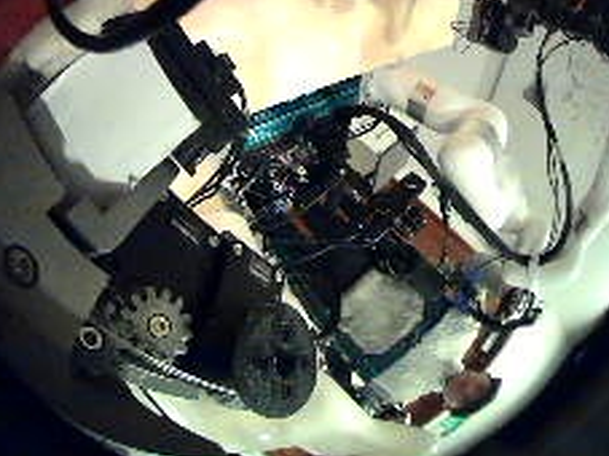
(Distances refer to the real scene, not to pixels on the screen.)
**How far is point column 422, row 84 away from point column 393, row 282?**
58.9 centimetres

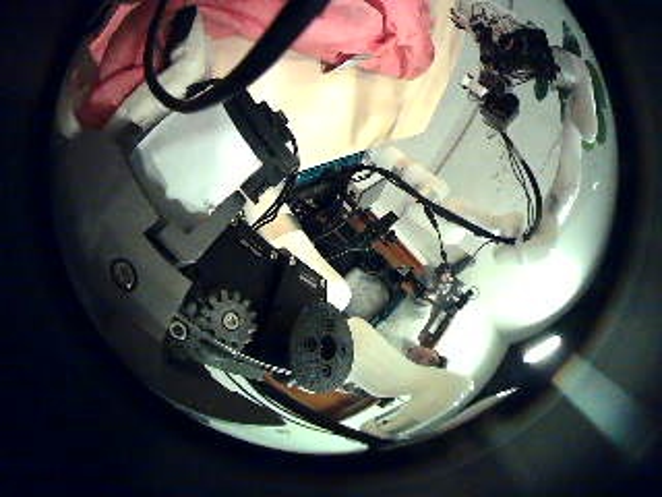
**How far is point column 365, row 197 away from point column 460, row 187?**
83.5 centimetres

